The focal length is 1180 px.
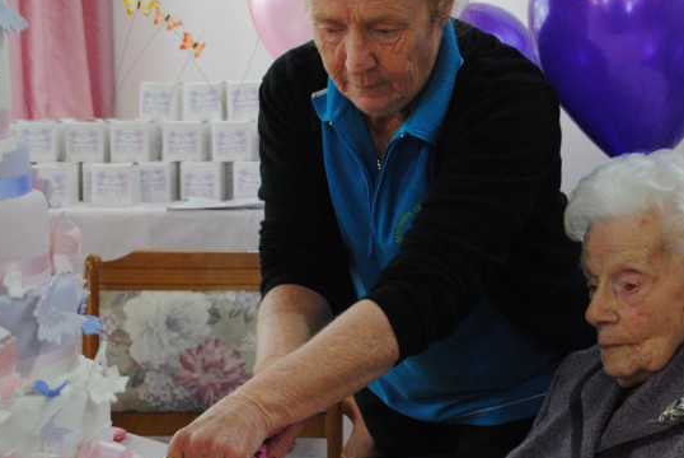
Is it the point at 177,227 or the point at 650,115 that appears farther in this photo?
the point at 177,227

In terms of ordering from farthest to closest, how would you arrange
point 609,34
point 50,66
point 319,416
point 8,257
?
point 50,66 → point 319,416 → point 609,34 → point 8,257

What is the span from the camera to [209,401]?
282cm

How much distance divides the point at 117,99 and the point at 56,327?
4.46 m

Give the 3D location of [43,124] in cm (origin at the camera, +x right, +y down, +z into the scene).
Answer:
(-97, -34, 386)

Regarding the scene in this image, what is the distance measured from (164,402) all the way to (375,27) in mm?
1488

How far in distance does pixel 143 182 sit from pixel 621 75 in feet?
6.88

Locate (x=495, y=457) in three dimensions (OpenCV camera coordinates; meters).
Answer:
(0.24, 0.36, 1.85)

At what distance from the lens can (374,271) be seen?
190 cm

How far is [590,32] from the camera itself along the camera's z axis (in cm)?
209

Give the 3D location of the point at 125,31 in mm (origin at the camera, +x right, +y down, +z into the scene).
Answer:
(-992, -904, 5441)

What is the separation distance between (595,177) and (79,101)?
381cm

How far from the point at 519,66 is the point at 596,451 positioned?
0.57 metres

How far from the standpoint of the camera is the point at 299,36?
130 inches

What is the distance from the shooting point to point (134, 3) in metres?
5.01

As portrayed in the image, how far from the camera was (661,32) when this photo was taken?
2.05 m

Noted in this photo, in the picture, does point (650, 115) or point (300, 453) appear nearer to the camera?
point (650, 115)

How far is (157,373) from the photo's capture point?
9.21 feet

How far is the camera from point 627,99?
6.88ft

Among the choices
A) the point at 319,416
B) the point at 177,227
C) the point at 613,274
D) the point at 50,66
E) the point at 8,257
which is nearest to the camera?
the point at 8,257

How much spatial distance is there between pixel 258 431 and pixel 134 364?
1413 millimetres

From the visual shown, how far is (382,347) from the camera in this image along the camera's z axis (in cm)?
153
